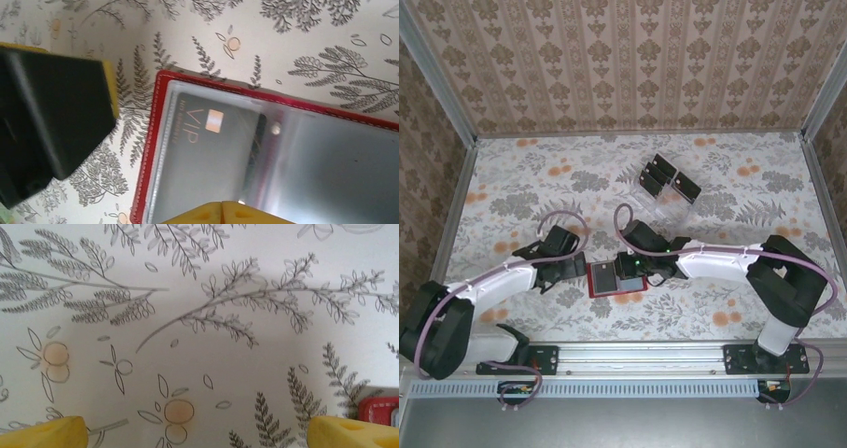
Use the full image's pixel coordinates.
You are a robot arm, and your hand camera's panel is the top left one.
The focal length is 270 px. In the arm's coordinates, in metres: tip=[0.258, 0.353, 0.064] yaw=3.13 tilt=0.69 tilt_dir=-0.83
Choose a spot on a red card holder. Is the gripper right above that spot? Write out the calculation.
Red card holder: pixel (146, 154)
Where the gripper would land: (269, 184)
Gap right in the picture: about -0.084 m
Gap up in the picture: about 0.012 m
Picture right, in the arm's axes = (cos(yaw), sin(yaw)) = (cos(3.13), sin(3.13)) = (-1.000, 0.012)
Picture up, in the arm's axes = (-sin(yaw), cos(yaw)) = (-0.012, -1.000)
Move = gap right * picture right + gap up * picture up = -0.084 * (-1.000, 0.012) + 0.012 * (-0.012, -1.000) = (0.084, -0.013) m
New position = tip + move = (0.258, 0.353) + (0.084, -0.013) = (0.342, 0.340) m
Distance to move = sqrt(0.084^2 + (-0.013)^2) = 0.085 m
Lined up (within 0.02 m)? 0.085 >= 0.02, so no
